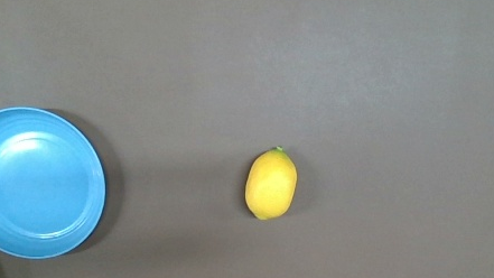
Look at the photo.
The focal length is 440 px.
**Question:** Is this statement true or false: the blue plate located at x=27, y=173 is larger than the lemon in real life?
**Answer:** True.

**Question:** Should the operator aim the camera further left or right to push the blue plate located at x=27, y=173 out of the frame sooner?
**Answer:** Right.

**Question:** Suppose a drawer is sized exactly for the lemon. Could the blue plate located at x=27, y=173 go in it?
**Answer:** No.

**Question:** With x increasing rightward, is the step dx from the image centre to the blue plate located at x=27, y=173 positive?
**Answer:** No.

